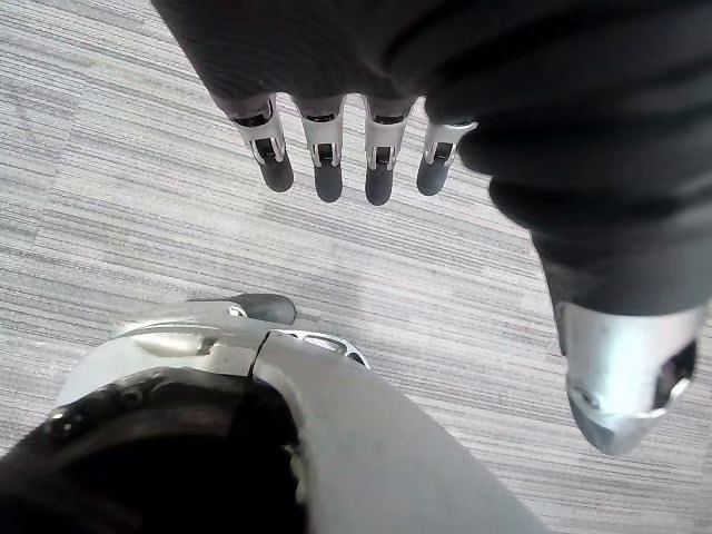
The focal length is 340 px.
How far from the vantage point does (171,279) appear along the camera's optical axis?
0.539 metres

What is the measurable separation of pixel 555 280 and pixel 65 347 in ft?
2.229

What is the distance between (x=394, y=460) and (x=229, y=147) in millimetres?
575

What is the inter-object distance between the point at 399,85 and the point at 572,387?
88 mm

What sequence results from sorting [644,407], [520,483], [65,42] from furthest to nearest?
[520,483] > [65,42] > [644,407]

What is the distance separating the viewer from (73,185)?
0.510 meters

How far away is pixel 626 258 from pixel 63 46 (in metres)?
0.754

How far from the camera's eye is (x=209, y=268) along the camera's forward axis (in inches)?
21.58

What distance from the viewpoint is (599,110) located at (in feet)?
0.164

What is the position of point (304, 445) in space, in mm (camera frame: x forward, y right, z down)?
(91, -17, 45)

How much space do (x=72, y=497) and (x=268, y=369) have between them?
2.52 inches

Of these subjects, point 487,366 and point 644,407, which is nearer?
point 644,407

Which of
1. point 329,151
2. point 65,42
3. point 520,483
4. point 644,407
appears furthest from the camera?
point 520,483

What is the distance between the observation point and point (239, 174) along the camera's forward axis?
55.2 cm

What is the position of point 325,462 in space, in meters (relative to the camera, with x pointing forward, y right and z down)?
(0.084, -0.010, 0.046)

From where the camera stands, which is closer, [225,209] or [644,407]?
[644,407]

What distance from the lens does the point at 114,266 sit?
0.524m

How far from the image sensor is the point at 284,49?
67mm

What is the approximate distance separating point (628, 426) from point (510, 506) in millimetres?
37

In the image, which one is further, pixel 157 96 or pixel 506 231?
pixel 506 231

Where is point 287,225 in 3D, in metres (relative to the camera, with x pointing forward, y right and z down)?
(0.570, -0.133, -0.087)

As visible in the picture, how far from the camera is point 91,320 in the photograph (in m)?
0.522

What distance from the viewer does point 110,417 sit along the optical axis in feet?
0.393
